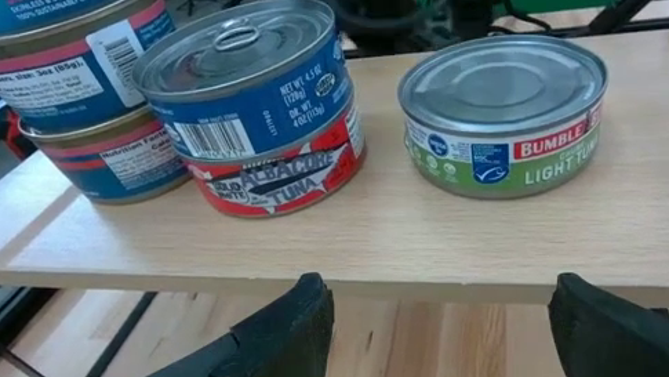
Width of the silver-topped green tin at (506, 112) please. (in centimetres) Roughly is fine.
7 cm
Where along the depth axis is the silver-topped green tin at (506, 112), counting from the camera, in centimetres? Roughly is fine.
16 cm
